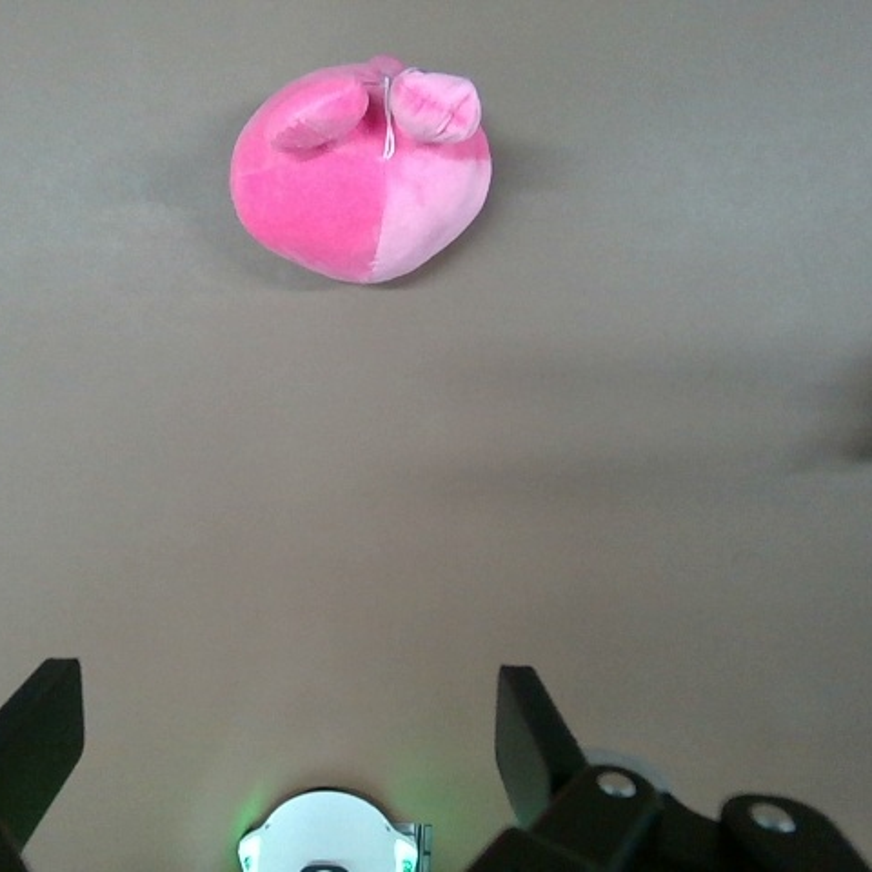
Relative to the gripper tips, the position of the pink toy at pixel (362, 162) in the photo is higher.
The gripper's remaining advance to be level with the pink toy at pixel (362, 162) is 0.289 m.
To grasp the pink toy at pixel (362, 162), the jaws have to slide right.
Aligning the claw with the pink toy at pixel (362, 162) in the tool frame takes 0.027 m to the right and 0.211 m up.
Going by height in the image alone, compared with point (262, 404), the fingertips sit lower.
